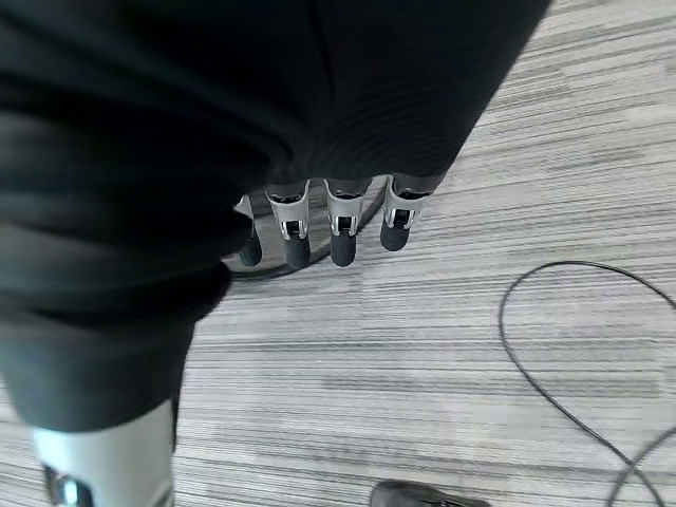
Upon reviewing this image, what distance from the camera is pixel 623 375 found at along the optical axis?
494 millimetres

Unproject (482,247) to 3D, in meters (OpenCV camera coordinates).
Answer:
(0.287, -0.040, 0.599)

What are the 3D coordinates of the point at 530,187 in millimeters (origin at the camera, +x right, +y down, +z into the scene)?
(375, -148, 602)

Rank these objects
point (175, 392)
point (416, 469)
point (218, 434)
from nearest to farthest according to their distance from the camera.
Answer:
point (175, 392)
point (416, 469)
point (218, 434)

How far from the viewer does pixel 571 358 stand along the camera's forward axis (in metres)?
0.520

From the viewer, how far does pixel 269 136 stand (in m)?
0.061

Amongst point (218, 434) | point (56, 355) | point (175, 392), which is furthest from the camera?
point (218, 434)

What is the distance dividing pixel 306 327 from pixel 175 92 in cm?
63.8

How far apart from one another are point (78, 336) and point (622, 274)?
695mm

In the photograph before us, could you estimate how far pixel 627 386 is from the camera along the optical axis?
49.0 cm

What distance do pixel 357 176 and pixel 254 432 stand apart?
661mm

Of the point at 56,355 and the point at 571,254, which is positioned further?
the point at 571,254

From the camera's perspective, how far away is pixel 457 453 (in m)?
0.536

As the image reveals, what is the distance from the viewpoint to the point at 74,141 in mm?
42

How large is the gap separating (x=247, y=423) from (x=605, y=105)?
2.918 feet

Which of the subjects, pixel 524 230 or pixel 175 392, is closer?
pixel 175 392

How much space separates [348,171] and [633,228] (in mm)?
662

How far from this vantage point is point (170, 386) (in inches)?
2.75

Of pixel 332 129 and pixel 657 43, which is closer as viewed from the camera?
pixel 332 129

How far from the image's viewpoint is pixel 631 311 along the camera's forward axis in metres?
0.509

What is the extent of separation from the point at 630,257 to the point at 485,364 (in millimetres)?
282

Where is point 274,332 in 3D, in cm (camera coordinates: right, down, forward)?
(-10.0, 13.0, 69.2)

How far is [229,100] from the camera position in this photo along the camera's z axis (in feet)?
0.163
